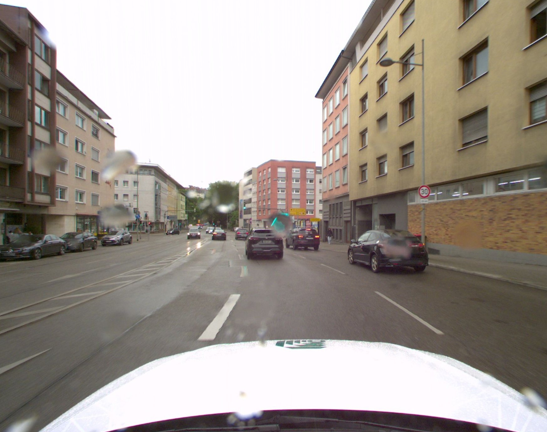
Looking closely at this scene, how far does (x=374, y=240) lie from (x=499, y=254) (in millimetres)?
5715

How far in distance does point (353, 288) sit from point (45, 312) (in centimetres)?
647

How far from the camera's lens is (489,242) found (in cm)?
1189

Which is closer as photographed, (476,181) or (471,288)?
(471,288)

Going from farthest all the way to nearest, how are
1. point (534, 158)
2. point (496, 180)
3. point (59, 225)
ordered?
point (59, 225) > point (496, 180) > point (534, 158)

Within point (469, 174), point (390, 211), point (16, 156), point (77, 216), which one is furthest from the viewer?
point (77, 216)

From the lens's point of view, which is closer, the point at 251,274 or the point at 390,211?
the point at 251,274

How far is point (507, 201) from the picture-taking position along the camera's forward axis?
11.1m

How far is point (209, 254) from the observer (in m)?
18.4

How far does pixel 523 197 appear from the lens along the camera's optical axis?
10.4 metres

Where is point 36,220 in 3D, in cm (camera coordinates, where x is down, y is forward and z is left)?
(44, 3136, 2273)

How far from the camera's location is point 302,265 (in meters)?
12.2

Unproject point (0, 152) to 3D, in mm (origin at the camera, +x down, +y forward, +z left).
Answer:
(-4394, 23151, 19078)

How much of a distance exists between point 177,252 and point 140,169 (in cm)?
5706

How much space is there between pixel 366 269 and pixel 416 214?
8.36 metres

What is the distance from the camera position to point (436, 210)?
15.4 meters

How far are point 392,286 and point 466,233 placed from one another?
8264 millimetres

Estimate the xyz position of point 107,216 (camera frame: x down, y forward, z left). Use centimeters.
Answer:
(9, 3589, 1846)

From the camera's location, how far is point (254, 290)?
24.3 feet

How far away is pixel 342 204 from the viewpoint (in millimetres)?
30202

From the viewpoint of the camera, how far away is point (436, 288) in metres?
6.97

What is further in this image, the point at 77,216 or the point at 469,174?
the point at 77,216

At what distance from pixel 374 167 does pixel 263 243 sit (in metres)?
11.8
